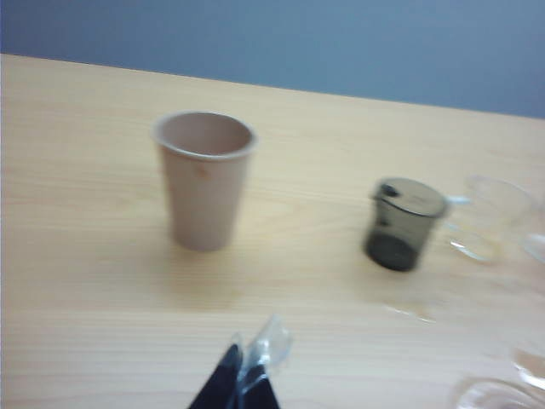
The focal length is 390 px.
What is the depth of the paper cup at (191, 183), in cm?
31.3
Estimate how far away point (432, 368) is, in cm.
25.7
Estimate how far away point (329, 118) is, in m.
0.61
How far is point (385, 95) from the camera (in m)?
0.73
